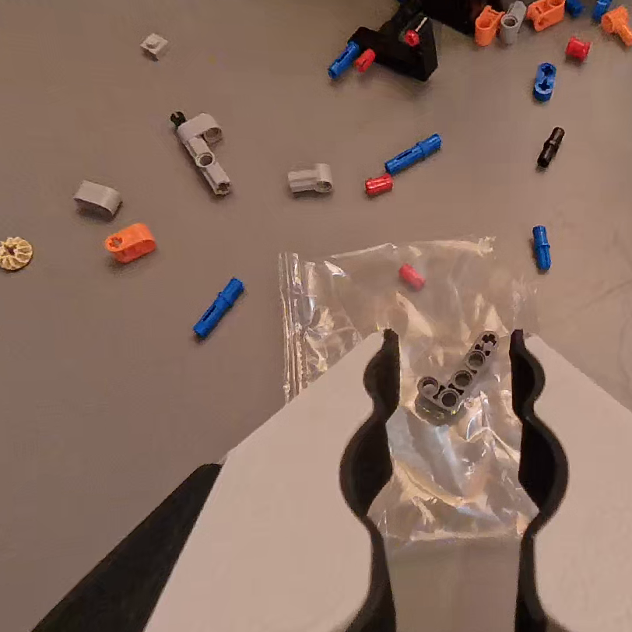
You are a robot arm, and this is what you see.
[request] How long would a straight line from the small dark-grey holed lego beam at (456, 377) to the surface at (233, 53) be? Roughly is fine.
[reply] ~172 mm
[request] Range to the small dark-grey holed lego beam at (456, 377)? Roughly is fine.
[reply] ~203 mm
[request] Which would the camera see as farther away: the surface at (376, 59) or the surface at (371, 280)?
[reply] the surface at (376, 59)
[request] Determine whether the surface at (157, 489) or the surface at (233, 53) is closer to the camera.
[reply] the surface at (157, 489)
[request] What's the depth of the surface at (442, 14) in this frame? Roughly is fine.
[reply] ~273 mm
